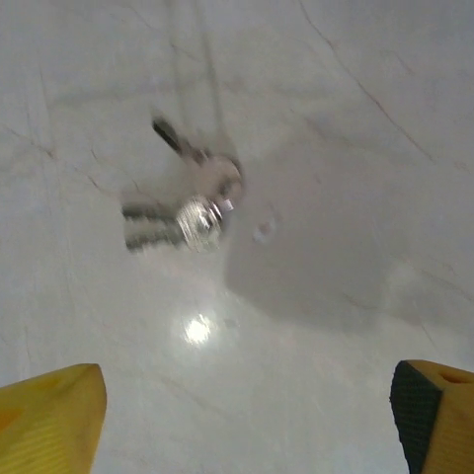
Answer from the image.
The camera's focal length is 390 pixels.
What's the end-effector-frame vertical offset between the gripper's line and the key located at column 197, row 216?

0.019 m up

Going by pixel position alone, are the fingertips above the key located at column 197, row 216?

no

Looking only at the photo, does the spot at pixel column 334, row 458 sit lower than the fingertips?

yes

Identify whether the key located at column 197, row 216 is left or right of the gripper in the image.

left

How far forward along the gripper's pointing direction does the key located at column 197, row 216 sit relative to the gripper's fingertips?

approximately 0.057 m

